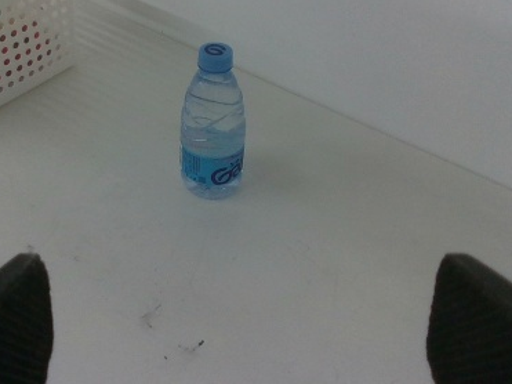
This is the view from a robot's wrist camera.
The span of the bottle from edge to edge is 6.1 centimeters.
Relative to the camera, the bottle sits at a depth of 57.5 centimeters.
